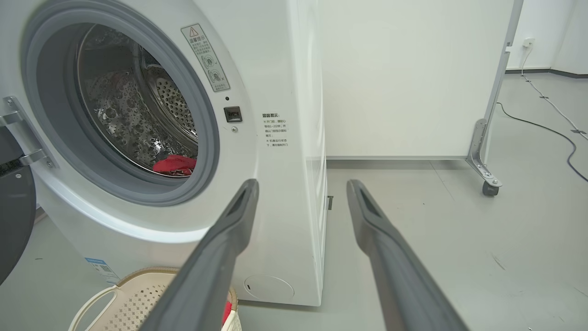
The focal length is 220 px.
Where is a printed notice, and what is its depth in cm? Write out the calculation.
Position in the image: (276, 128)
Opposite edges: (274, 113), (278, 147)
Span in pixels = sqrt((278 - 274)^2 + (147 - 113)^2) = 34 px
Real span: about 4.1 cm
Depth = focal length * real span / span in pixels = 220 * 4.1 / 34 = 26.5 cm
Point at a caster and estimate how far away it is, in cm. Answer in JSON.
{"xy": [489, 190], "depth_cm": 73.5}
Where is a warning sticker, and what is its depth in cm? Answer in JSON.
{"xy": [193, 31], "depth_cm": 24.5}
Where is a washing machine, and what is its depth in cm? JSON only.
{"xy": [107, 120], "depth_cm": 47.2}
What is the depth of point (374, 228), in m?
0.081
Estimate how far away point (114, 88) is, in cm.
52.4
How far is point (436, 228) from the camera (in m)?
0.658
